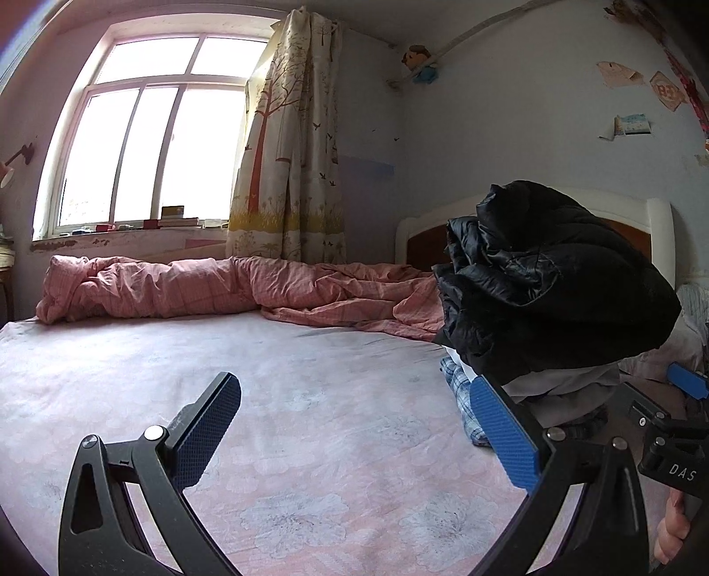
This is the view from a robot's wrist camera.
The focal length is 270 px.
The difference in camera distance, the point at 367,203 minus the point at 457,334, is one thousand three hundred eleven millimetres.
The estimated depth of the point at 397,167 from the camera is one thousand five hundred ninety-two millimetres.
From where the picture was taken, the point at 370,478 is about two hundred eleven millimetres away.
The z-distance from the camera to the point at 153,239 is one thousand two millimetres.
Seen from the camera, the point at 368,197 lies at a depth of one thousand five hundred seventeen millimetres.
The actual distance between the point at 370,478 and the point at 397,167 is close to one thousand seven hundred twenty-two millimetres.
